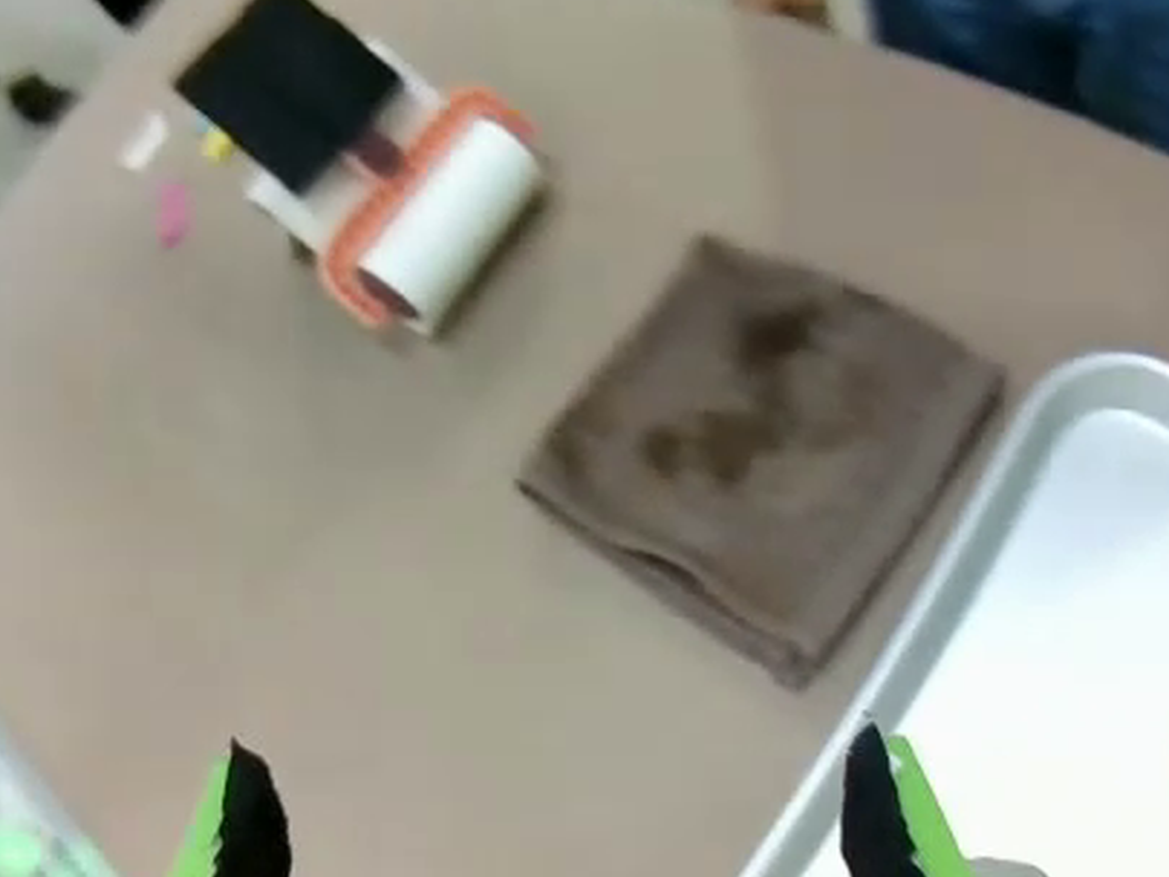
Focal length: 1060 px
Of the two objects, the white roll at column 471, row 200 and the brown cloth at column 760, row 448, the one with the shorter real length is the white roll.
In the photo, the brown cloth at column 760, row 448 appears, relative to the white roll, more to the right.
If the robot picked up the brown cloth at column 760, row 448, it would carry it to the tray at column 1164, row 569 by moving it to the right in the frame.
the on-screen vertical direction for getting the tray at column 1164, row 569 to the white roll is up
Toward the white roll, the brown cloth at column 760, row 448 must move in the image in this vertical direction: up.
